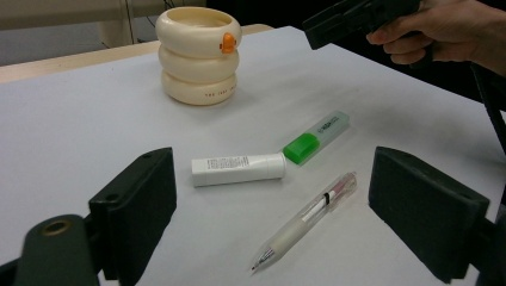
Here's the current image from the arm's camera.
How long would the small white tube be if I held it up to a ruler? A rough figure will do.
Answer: 88 millimetres
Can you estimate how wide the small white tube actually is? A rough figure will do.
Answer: 24 millimetres
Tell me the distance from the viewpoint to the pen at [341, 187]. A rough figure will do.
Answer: 261 millimetres
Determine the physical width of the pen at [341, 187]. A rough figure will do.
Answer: 16 millimetres
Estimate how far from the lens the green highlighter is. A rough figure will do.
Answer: 316 millimetres
